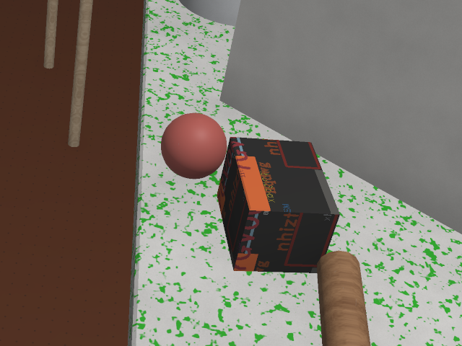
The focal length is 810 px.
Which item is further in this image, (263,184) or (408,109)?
(408,109)

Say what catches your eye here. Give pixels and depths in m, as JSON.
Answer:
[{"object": "box", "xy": [275, 205], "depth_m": 0.447}]

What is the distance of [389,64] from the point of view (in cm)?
52.0

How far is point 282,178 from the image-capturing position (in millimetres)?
469

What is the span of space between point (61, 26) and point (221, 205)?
6.966ft

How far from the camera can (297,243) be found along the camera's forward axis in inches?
18.19

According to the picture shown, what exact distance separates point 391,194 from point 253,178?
137 mm

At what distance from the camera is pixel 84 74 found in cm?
190.6

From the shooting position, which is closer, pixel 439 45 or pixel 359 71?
pixel 439 45

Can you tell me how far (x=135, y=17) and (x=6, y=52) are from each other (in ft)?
1.611

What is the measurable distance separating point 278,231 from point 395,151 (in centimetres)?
13.2

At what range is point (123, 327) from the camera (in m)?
1.586

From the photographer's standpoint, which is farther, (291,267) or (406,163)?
(406,163)

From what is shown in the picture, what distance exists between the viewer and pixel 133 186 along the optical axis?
194.4 centimetres

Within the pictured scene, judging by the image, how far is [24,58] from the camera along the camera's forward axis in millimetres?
2320

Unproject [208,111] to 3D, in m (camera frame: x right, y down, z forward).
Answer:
(-0.017, -0.046, 0.602)

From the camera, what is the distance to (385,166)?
21.77 inches

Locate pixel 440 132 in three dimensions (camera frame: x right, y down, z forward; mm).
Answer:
(134, -26, 518)
